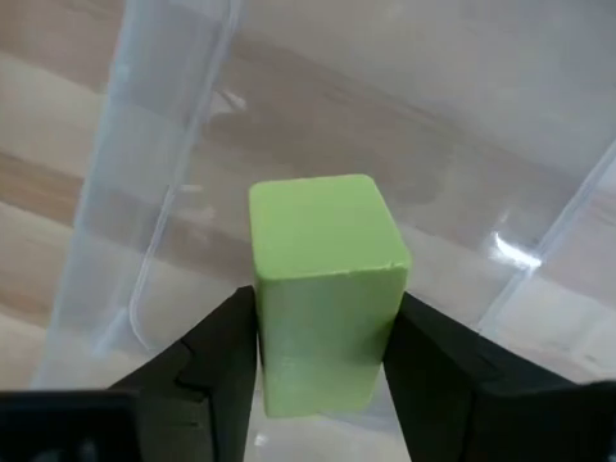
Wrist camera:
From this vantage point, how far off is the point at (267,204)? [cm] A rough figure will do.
9
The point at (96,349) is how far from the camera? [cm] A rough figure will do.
15
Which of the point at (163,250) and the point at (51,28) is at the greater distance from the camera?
point at (163,250)
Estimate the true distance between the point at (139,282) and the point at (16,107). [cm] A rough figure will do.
7
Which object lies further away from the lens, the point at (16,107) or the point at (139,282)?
point at (139,282)
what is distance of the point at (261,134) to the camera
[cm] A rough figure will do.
12
